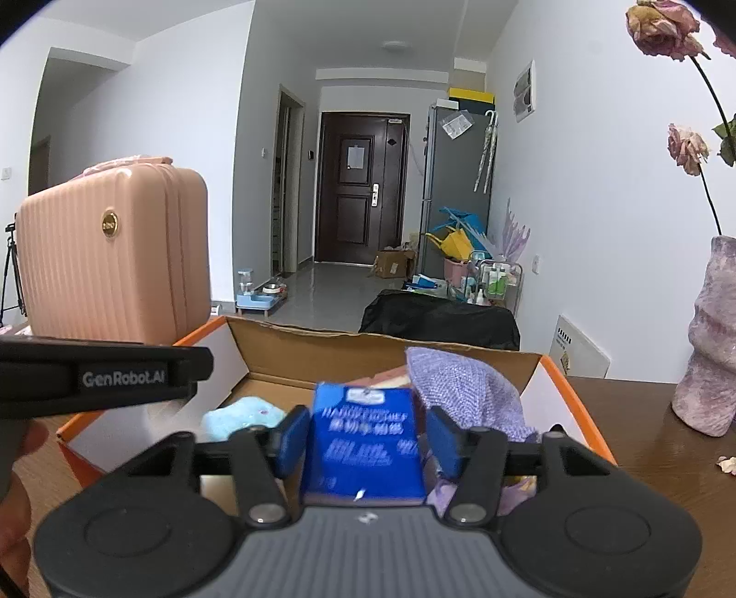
1. Tell me the distance between the camera and the tissue pack located at column 364, row 444. Answer in a sentence.
From the lens, the tissue pack located at column 364, row 444 is about 121mm away.
2. What depth does the camera see pixel column 355, row 75 at? Answer in a sentence.
In camera coordinates, pixel column 355, row 75 has a depth of 3399mm.
3. In terms of depth, which comes first from the camera: pixel column 429, row 209 or the box located at column 295, row 343? Answer in a sentence.
Between pixel column 429, row 209 and the box located at column 295, row 343, the lens is nearest to the box located at column 295, row 343.
4. I want to know how far pixel column 167, row 160 is from the camera. Answer in a sentence.
Relative to the camera, pixel column 167, row 160 sits at a depth of 327mm.
